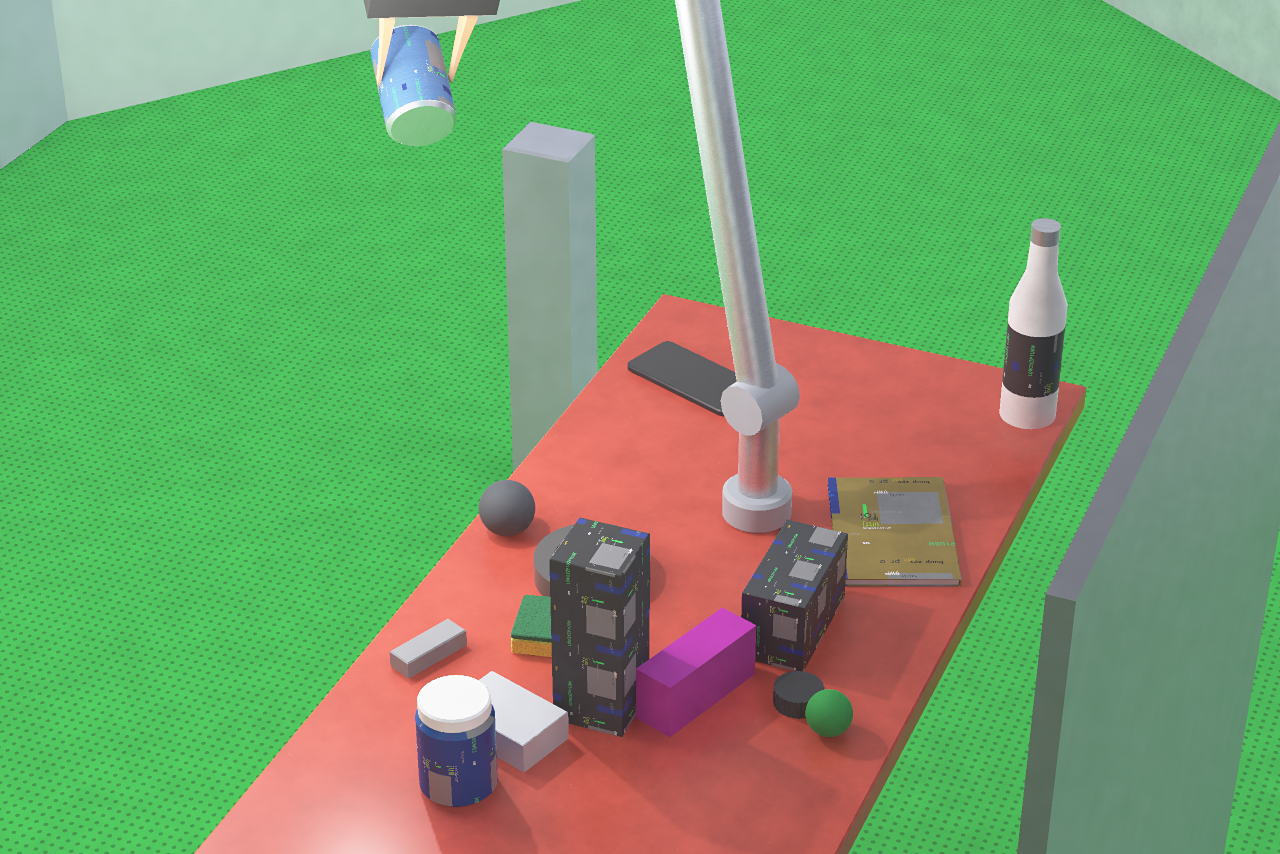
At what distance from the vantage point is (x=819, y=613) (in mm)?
2382

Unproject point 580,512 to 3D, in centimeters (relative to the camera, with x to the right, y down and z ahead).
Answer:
(-6.0, 8.7, 258.5)

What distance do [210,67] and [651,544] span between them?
3079 mm

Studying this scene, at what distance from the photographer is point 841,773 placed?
225.3cm

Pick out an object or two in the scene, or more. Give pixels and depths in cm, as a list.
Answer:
- bottle (1035, 335): 264.8 cm
- block (695, 671): 228.5 cm

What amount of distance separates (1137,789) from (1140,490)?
1.473ft

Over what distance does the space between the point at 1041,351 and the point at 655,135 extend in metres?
2.60

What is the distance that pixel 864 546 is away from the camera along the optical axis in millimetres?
2520

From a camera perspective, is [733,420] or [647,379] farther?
[647,379]

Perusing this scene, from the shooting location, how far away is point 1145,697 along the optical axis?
2047 millimetres

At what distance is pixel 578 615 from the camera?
7.332 feet

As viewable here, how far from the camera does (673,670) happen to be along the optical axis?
7.488 feet

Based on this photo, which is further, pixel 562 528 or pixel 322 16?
pixel 322 16

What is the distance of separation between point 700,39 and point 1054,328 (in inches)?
21.81

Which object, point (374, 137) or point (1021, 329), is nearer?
point (1021, 329)

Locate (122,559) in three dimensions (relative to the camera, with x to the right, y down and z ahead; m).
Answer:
(-0.808, 0.207, 3.973)

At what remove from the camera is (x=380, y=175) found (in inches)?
198.37

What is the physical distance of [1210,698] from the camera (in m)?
2.51
